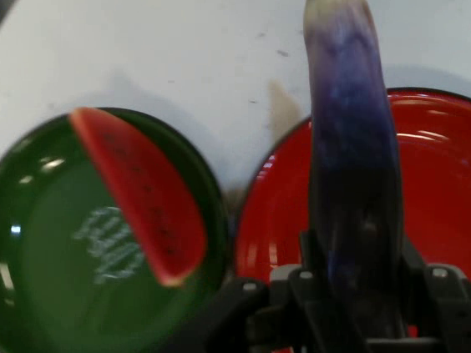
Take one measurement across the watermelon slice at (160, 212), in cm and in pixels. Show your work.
Actual size ≈ 13.8 cm
Opposite edges: (106, 114), (192, 270)
Apparent size = √((192 − 106)² + (270 − 114)²) = 178 px
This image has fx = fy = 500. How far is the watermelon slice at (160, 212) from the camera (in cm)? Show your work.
Depth = focal length × actual size ÷ apparent size = 500 × 13.8 ÷ 178 = 38.8 cm
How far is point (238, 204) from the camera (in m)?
0.42
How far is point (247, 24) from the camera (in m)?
0.45
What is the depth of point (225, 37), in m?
0.45
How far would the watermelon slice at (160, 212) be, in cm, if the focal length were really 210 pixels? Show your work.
Depth = focal length × actual size ÷ apparent size = 210 × 13.8 ÷ 178 = 16.3 cm
